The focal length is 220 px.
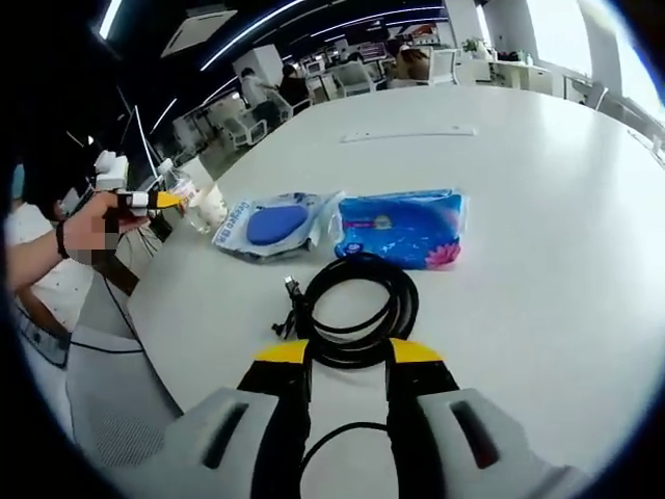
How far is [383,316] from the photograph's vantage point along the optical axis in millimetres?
171

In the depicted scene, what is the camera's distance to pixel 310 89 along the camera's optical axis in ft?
8.680

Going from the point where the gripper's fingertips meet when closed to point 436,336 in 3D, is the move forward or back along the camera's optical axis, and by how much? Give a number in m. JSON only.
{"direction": "forward", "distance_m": 0.020}

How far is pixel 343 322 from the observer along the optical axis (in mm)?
183

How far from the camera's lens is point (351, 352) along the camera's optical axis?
15.5cm

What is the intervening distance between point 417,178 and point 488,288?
0.606 feet

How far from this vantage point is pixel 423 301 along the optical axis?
172 mm

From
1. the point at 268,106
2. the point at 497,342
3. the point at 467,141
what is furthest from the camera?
the point at 268,106

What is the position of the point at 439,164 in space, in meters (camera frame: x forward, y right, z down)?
(0.293, 0.144, -0.118)

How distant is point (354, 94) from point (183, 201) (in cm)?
255.8

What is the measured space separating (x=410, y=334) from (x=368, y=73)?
263.8 centimetres

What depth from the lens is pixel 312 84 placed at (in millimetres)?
2894

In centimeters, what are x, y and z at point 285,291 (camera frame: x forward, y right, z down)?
(22.7, -6.2, 5.2)

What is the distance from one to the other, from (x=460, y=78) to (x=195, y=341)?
2917 millimetres

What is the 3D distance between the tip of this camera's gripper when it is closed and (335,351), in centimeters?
4.8

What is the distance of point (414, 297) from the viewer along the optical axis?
6.67 inches

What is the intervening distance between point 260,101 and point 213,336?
366.6 centimetres

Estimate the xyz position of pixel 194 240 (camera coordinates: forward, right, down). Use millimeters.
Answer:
(396, -319, -5)

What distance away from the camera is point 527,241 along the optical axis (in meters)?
0.165

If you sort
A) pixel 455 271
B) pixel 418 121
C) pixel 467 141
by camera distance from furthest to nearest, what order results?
pixel 418 121
pixel 467 141
pixel 455 271

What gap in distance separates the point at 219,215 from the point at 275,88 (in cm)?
321.7

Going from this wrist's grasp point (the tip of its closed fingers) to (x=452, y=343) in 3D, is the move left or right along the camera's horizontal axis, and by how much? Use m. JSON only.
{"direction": "right", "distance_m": 0.072}

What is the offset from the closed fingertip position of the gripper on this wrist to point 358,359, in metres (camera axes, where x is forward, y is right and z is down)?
(0.023, 0.001, 0.033)

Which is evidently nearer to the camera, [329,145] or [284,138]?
[329,145]

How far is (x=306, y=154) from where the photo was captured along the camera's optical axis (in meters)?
0.478

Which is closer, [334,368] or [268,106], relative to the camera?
[334,368]

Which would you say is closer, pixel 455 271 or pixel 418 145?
pixel 455 271
